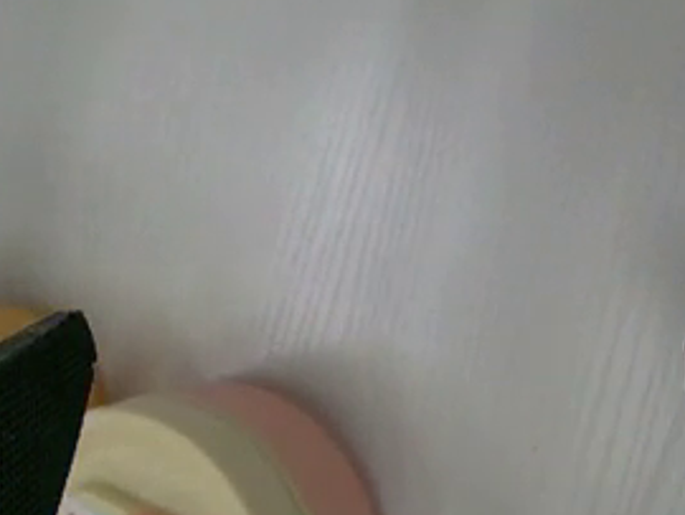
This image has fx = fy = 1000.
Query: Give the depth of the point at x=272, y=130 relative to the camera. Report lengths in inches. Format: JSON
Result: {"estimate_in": 13.6}
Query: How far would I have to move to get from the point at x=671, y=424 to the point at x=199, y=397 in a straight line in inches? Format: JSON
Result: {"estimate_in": 5.7}
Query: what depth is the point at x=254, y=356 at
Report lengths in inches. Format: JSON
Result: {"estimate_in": 14.0}
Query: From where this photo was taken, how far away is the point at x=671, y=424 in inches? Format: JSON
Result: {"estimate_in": 11.0}
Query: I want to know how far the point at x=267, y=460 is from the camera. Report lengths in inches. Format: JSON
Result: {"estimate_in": 11.8}
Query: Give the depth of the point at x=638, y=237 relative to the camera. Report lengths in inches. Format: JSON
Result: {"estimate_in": 11.1}
